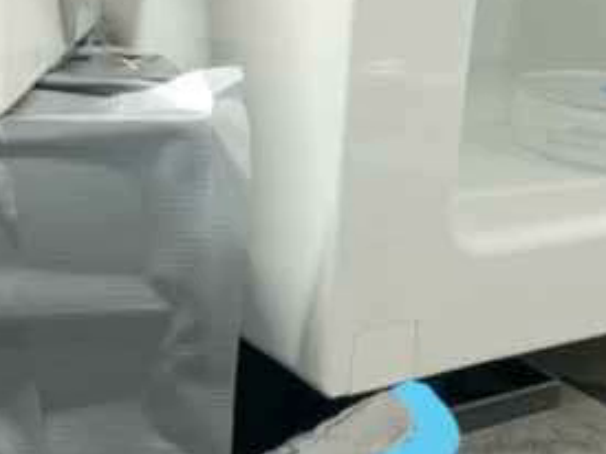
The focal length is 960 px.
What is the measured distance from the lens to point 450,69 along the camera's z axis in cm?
21.2

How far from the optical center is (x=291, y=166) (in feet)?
0.71

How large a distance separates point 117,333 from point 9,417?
0.03 meters

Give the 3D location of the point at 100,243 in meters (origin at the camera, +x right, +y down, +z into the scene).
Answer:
(-0.041, 0.003, 0.191)

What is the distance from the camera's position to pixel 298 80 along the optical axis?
0.21m

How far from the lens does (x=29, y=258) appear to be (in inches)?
7.47

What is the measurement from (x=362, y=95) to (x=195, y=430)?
8.2cm

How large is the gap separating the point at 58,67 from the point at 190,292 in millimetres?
63

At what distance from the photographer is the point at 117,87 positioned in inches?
7.86

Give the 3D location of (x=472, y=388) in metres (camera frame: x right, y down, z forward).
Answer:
(0.047, 0.045, 0.265)

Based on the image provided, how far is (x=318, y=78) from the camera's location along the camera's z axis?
0.20 meters

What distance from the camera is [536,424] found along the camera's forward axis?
257 mm

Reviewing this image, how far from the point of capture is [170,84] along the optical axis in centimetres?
20.1

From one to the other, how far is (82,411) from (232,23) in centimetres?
9.7

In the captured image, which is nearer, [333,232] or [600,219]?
[333,232]

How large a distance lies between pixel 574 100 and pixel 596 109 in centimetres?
1.3

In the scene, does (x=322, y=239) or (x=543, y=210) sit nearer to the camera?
(x=322, y=239)

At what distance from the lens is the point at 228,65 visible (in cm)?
23.4

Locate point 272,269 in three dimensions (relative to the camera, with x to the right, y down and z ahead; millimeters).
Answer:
(-7, 10, 227)

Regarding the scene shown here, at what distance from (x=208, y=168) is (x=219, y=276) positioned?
24 millimetres

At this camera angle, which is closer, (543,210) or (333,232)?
(333,232)
